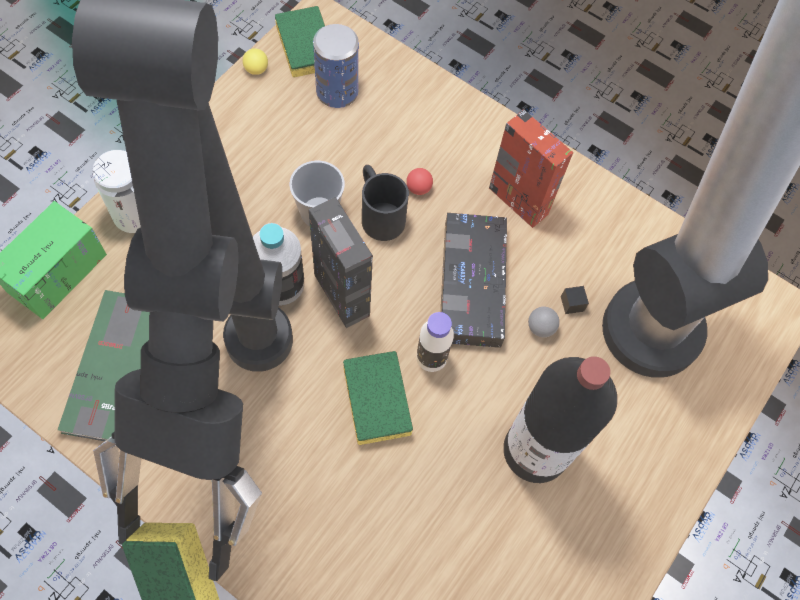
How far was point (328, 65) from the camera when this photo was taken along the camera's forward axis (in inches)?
50.26

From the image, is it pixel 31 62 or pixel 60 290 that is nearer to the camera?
pixel 60 290

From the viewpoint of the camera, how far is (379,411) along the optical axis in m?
1.15

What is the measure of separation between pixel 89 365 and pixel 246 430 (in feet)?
0.74

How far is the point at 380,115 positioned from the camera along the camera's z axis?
1.37 meters

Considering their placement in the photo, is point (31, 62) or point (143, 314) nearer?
point (143, 314)

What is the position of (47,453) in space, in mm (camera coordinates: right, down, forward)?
(-800, 348, 1994)

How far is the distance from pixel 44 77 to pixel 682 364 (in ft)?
6.44

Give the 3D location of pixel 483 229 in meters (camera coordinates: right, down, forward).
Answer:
(0.119, -0.101, 1.255)

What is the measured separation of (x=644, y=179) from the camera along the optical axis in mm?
2378

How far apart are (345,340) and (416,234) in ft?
0.64

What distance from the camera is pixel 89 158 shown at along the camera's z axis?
7.610ft

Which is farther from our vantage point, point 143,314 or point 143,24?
point 143,314

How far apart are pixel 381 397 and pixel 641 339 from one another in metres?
0.36

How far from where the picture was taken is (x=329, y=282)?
1.18 m

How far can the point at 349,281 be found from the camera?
108.8 centimetres

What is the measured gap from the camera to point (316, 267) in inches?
47.56
